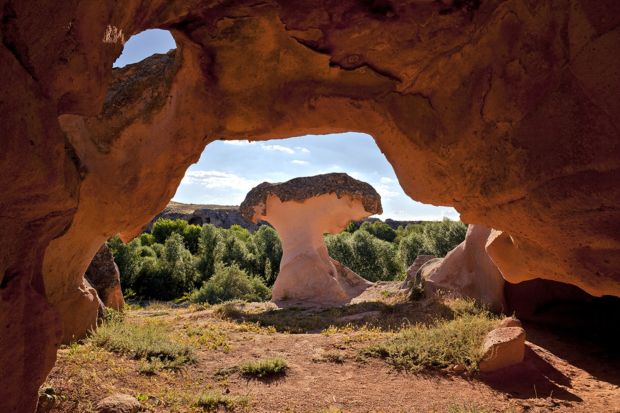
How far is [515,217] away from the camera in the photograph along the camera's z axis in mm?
2545

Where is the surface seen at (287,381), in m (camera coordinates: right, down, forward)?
(-0.24, 1.87, 3.64)

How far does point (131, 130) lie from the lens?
10.7ft

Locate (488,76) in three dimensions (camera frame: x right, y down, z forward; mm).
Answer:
(1224, -894, 2338)

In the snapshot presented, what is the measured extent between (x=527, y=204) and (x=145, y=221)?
3.68 meters

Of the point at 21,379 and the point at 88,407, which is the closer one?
the point at 21,379

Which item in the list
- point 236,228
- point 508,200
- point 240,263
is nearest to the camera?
point 508,200

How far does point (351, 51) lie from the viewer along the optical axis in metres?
2.72

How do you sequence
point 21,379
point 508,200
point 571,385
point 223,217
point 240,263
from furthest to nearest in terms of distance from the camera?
1. point 223,217
2. point 240,263
3. point 571,385
4. point 508,200
5. point 21,379

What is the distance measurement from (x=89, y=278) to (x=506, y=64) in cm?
637

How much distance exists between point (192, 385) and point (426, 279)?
5598 mm

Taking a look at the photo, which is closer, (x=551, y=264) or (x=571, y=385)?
(x=551, y=264)

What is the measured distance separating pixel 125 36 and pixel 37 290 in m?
1.51

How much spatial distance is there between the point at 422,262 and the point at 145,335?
7.51 metres

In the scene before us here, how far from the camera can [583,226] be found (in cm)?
214

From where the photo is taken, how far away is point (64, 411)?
251 centimetres

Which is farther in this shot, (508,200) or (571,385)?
(571,385)

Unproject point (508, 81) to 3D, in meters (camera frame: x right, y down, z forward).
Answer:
(1.30, -0.82, 2.24)

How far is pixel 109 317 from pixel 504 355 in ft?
17.3

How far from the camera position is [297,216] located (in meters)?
9.89

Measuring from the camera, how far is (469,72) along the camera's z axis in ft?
8.00

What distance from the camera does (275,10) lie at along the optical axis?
96.1 inches

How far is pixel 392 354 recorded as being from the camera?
4.18 meters
